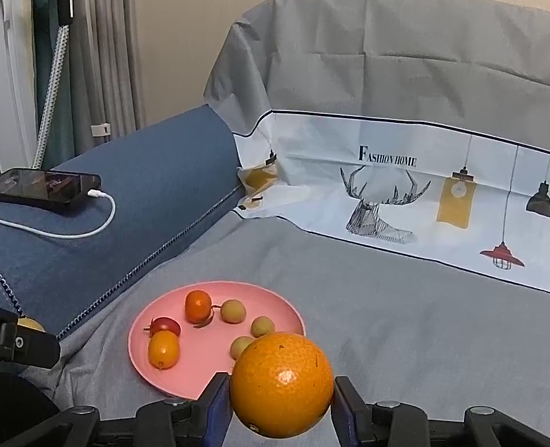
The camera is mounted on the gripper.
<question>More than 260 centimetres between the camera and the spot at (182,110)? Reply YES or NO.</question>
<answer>NO</answer>
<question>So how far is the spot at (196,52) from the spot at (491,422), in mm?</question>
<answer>1159 millimetres</answer>
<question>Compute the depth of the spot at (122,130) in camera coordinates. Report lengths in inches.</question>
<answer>44.6 inches</answer>
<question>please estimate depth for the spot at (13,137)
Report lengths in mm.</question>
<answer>1060 millimetres</answer>
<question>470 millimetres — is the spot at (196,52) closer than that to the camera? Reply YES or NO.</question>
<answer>NO</answer>
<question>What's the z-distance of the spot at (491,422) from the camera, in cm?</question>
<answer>7.7 centimetres</answer>
